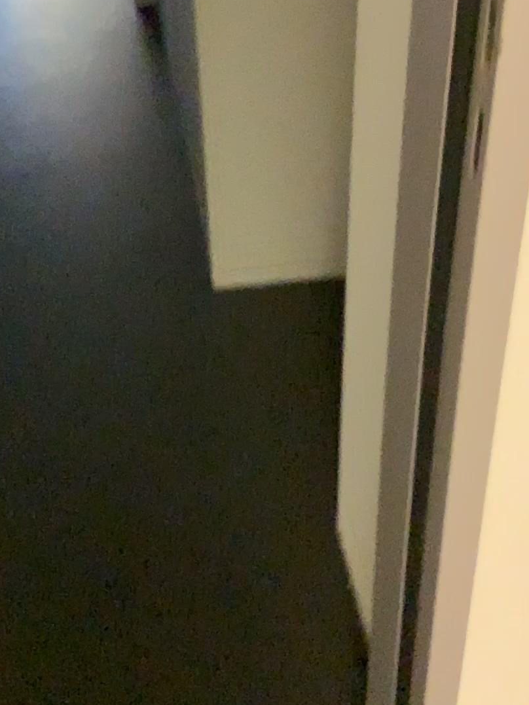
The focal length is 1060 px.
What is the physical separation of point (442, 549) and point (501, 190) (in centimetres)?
35

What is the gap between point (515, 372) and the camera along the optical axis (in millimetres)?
866

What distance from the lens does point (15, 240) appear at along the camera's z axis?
2564 millimetres

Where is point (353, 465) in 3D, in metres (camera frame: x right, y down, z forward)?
(0.11, 0.14, 1.31)

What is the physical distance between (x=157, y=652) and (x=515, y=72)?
3.71 ft

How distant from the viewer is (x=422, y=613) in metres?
0.98

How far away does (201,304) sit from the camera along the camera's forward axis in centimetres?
233

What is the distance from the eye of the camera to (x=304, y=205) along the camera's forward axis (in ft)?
7.51

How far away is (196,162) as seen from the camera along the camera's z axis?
2.27 meters

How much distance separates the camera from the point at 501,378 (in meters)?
0.86

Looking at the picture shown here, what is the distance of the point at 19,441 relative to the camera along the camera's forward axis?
1965 millimetres

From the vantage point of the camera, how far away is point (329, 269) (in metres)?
2.41

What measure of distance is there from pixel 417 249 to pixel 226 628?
918mm

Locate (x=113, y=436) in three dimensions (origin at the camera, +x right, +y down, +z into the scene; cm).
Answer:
(-28, 15, 195)

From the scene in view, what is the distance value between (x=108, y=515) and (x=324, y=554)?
1.20 ft

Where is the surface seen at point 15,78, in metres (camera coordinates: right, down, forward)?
(-0.84, -0.92, 3.46)
